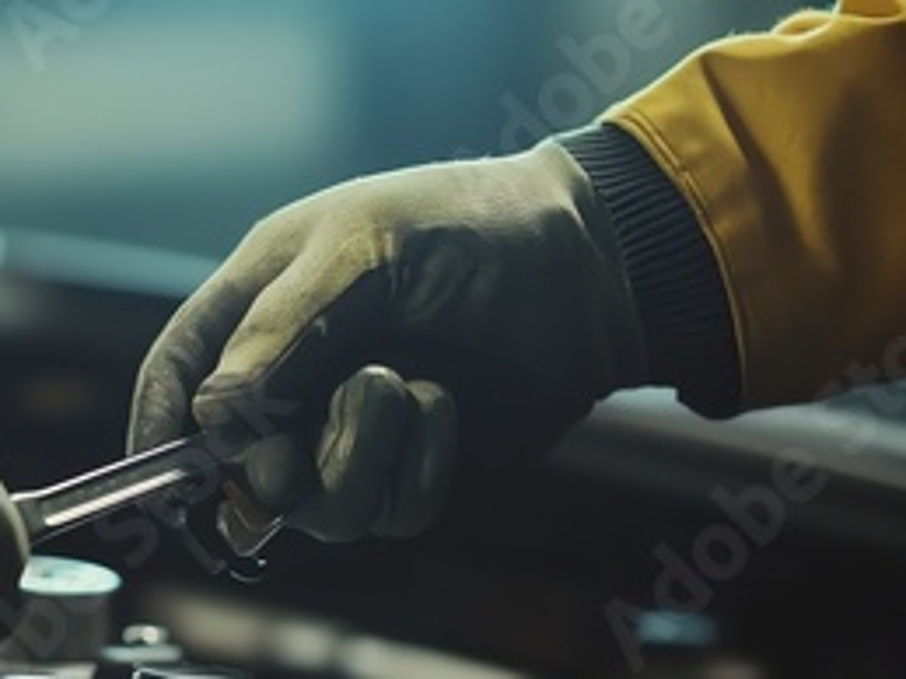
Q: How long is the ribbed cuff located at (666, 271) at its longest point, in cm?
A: 10 cm
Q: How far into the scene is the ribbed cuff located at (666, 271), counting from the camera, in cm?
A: 83 cm
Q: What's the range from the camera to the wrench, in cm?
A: 70 cm
